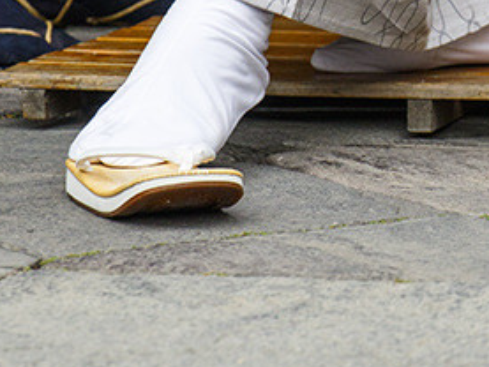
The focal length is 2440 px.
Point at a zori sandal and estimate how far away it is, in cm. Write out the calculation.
Location: (149, 186)
Opposite edges: (67, 184), (240, 187)
Apparent size = sqrt((240 - 67)**2 + (187 - 184)**2) = 173 px
Physical size ~ 12.1 cm
Distance from the camera = focal length * physical size / apparent size = 2440 * 12.1 / 173 = 170.7 cm
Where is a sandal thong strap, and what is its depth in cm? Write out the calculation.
Location: (147, 157)
Opposite edges: (76, 161), (216, 156)
Apparent size = sqrt((216 - 76)**2 + (161 - 156)**2) = 140 px
Physical size ~ 9.9 cm
Distance from the camera = focal length * physical size / apparent size = 2440 * 9.9 / 140 = 172.5 cm
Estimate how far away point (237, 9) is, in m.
1.833
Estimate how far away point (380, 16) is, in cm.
189.8
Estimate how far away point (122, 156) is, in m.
1.733
